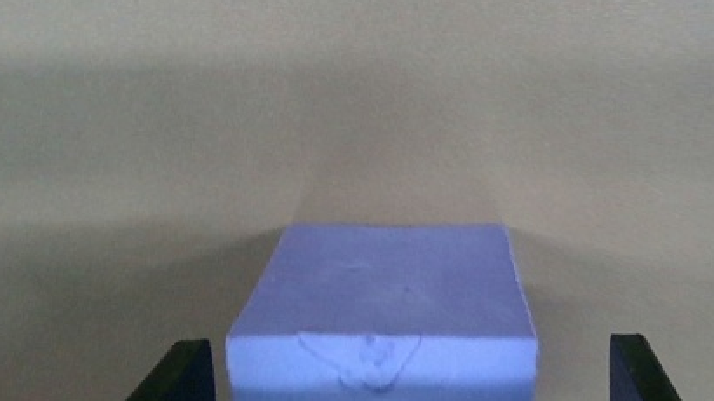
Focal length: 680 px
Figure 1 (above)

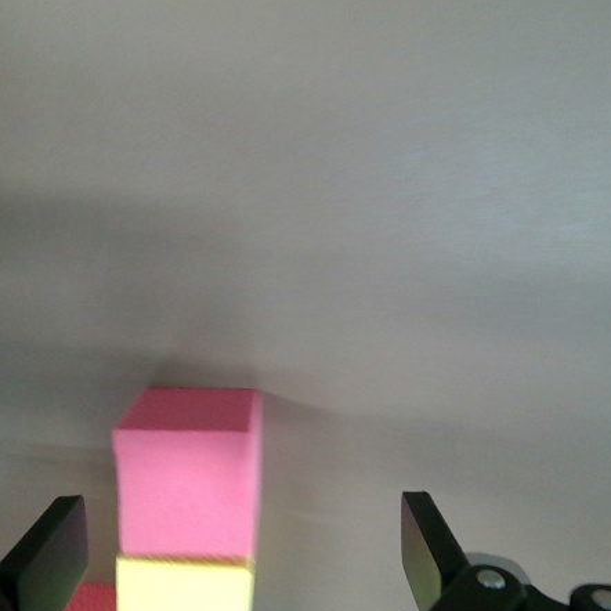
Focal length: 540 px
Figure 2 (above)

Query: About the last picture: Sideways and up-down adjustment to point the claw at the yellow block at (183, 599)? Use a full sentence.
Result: To line the gripper up with the yellow block at (183, 599), it should move 32 mm left and 79 mm down.
